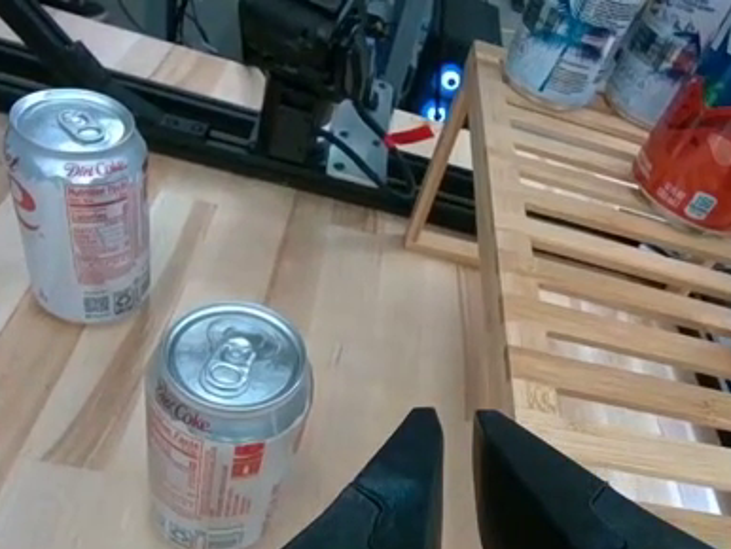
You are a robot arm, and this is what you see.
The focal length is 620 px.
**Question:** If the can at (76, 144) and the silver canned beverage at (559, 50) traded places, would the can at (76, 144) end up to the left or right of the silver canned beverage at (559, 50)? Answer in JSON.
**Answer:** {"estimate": "right"}

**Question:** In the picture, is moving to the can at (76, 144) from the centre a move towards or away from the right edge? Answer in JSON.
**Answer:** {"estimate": "away from"}

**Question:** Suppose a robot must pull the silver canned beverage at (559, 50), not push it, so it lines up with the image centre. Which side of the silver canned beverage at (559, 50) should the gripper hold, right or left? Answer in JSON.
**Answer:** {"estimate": "left"}

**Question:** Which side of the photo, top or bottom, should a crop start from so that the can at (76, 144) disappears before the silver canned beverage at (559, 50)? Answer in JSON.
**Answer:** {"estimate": "bottom"}

